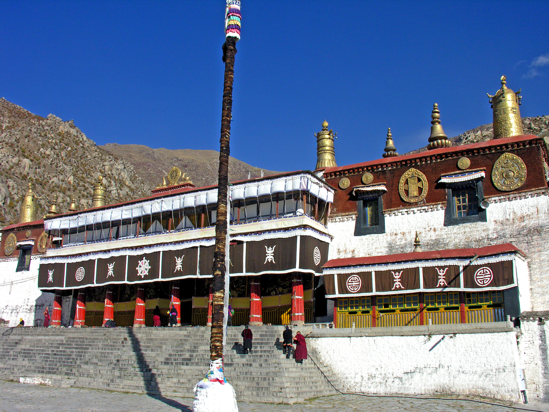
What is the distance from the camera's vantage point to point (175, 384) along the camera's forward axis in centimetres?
1744

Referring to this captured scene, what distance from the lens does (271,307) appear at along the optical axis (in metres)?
24.5

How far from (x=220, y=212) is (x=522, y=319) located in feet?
36.8

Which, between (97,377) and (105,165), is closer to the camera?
(97,377)

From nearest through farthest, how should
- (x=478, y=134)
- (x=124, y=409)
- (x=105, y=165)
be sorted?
1. (x=124, y=409)
2. (x=478, y=134)
3. (x=105, y=165)

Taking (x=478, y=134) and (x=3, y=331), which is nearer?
(x=3, y=331)

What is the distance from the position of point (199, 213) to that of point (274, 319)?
7217 millimetres

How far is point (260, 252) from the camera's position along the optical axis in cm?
2330

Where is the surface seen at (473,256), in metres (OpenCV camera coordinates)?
(7.37, 1.87, 18.77)

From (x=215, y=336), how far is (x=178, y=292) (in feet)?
47.0

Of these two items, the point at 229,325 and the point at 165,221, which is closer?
the point at 229,325

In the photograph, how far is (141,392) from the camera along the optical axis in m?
17.7

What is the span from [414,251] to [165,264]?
494 inches

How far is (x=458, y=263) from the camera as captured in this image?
1903 cm

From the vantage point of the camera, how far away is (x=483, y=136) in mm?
59438

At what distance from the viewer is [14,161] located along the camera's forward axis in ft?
207

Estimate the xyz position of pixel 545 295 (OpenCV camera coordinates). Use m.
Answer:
(10.60, 3.51, 19.77)

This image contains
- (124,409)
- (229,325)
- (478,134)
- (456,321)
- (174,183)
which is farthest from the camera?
(478,134)

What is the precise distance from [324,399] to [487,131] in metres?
57.4

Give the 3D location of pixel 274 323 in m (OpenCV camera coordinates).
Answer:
(0.01, 5.60, 24.22)

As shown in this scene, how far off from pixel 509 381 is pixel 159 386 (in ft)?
37.8

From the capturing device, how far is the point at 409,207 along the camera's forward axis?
78.7 feet

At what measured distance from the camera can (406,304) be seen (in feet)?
65.6
